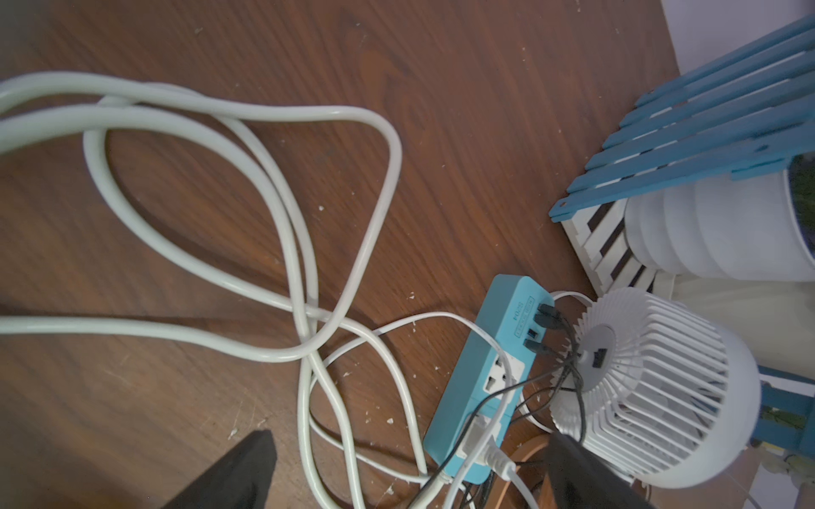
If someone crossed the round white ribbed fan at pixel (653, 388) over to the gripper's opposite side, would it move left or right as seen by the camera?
left
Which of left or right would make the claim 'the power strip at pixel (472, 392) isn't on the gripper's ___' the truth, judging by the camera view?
left
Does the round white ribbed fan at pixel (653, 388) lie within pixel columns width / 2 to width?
yes
